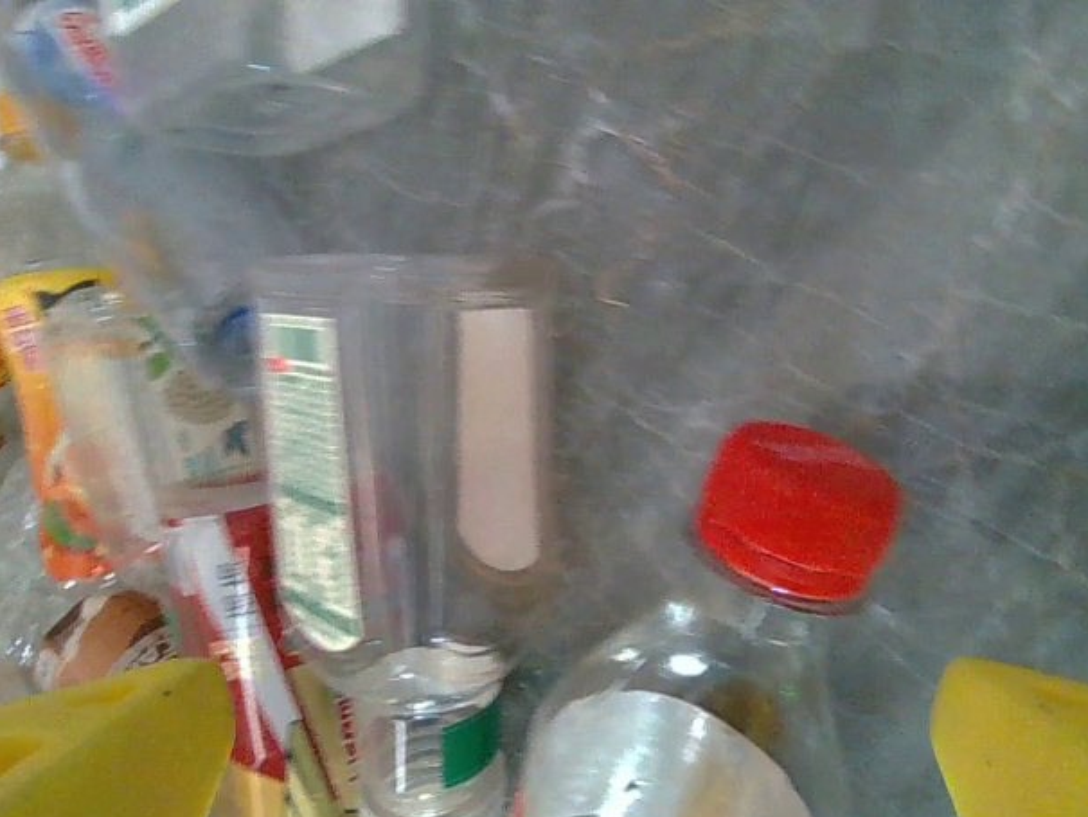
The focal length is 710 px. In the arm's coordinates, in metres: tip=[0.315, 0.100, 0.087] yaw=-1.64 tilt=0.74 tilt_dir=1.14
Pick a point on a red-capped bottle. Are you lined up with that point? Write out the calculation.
Red-capped bottle: at (797, 513)
Spot straight below the gripper: (806, 537)
Gap right in the picture ≈ 0.016 m
Gap up in the picture ≈ 0.020 m
Picture right, in the arm's axes = (cos(yaw), sin(yaw)) = (cos(-1.64), sin(-1.64)) = (-0.069, -0.998)
Picture up, in the arm's axes = (-sin(yaw), cos(yaw)) = (0.998, -0.069)
Move = gap right × picture right + gap up × picture up = 0.016 × (-0.069, -0.998) + 0.020 × (0.998, -0.069) = (0.019, -0.017) m
Target = tip + move = (0.315, 0.100) + (0.019, -0.017) = (0.334, 0.083) m
Distance to move = √(0.019² + (-0.017)²) = 0.025 m
Lined up (within 0.02 m)? 0.025 ≥ 0.02, so no
